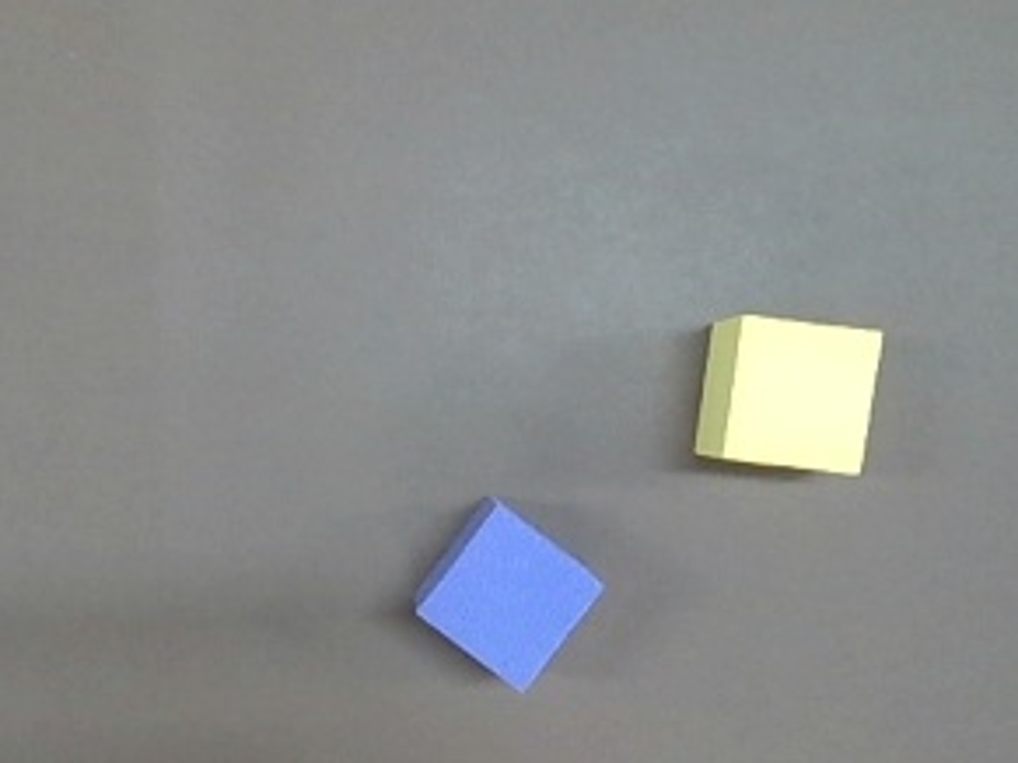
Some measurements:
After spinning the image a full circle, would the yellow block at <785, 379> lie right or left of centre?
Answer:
Right.
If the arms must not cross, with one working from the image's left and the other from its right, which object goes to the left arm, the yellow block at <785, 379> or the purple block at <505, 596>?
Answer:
The purple block.
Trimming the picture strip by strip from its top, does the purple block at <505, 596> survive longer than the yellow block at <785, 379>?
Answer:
Yes.
